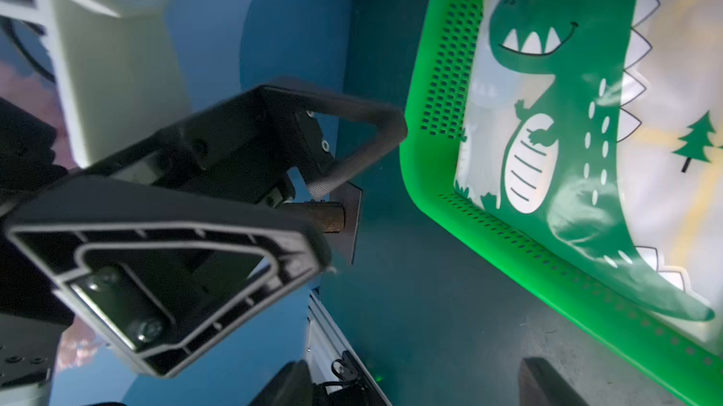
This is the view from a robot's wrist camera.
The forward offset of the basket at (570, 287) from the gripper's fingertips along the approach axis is 107 mm.
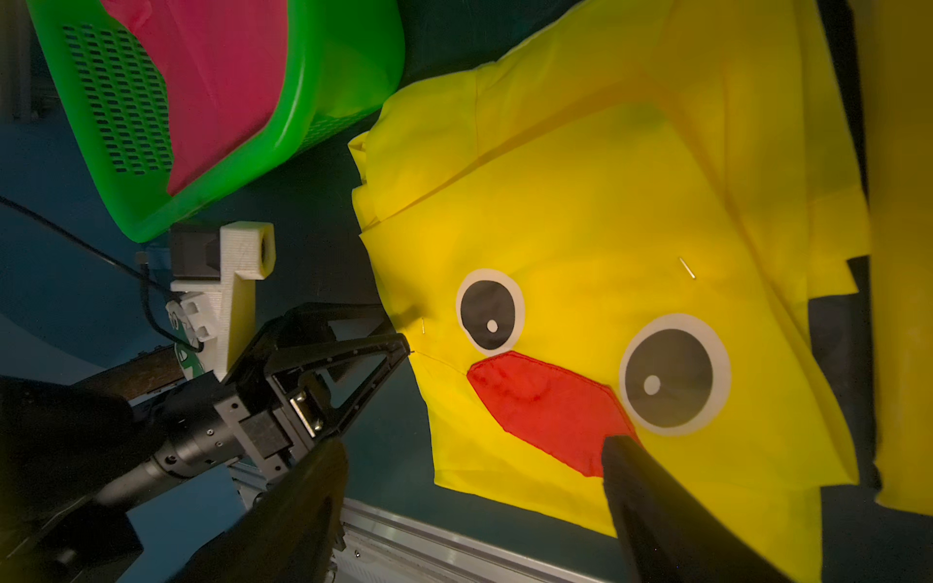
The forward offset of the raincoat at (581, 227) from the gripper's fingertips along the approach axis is 96 mm.
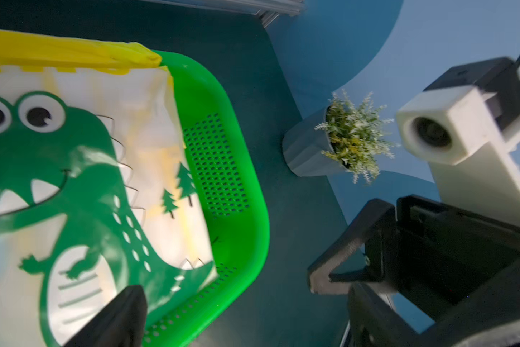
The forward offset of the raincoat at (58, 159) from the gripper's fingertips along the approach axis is 89 mm.
